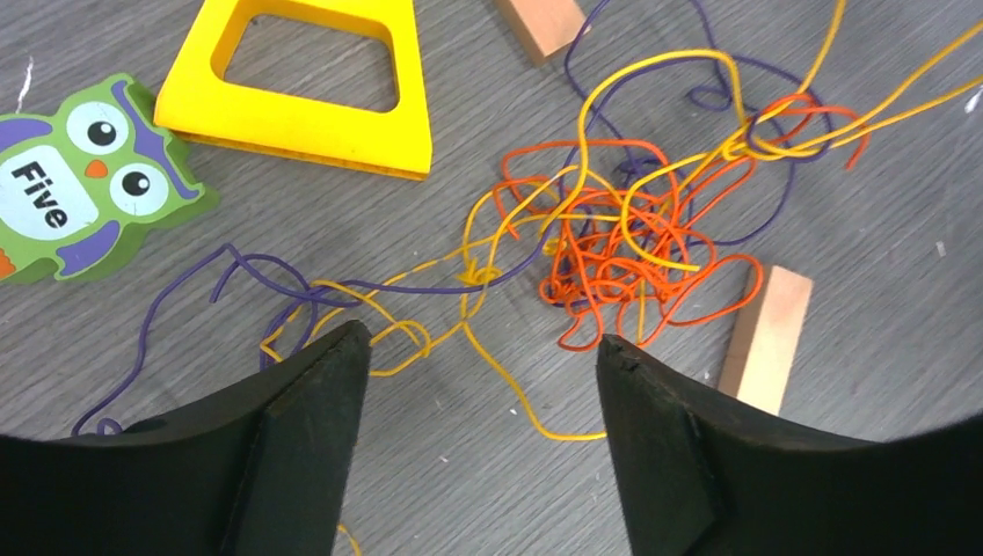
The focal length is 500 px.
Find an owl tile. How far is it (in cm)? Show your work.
Position in the image: (96, 182)
Edge pixels: (61, 106), (119, 266)
Span in the image = √((119 − 61)² + (266 − 106)²) = 170 px
True span ≈ 5.4 cm
Depth = focal length × true span / span in the image = 500 × 5.4 / 170 = 15.9 cm
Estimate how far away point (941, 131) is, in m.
0.270
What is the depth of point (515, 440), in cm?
21.3
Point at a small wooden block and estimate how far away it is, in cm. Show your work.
Position in the image: (772, 315)
Edge pixels: (733, 328), (795, 345)
Span in the image = √((795 − 733)² + (345 − 328)²) = 64 px
True span ≈ 2.8 cm
Depth = focal length × true span / span in the image = 500 × 2.8 / 64 = 21.9 cm
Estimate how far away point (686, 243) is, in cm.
22.8
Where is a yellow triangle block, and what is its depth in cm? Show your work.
Position in the image: (223, 115)
Edge pixels: (181, 50), (424, 91)
Span in the image = √((424 − 181)² + (91 − 50)²) = 246 px
True span ≈ 8.4 cm
Depth = focal length × true span / span in the image = 500 × 8.4 / 246 = 17.1 cm
